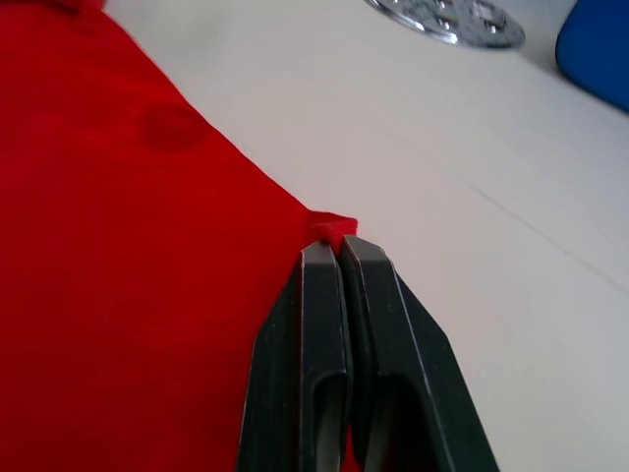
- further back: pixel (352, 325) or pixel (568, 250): Pixel (568, 250)
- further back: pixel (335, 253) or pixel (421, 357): Pixel (335, 253)
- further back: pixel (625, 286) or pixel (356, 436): Pixel (625, 286)
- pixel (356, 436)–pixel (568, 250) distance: 19.9 cm
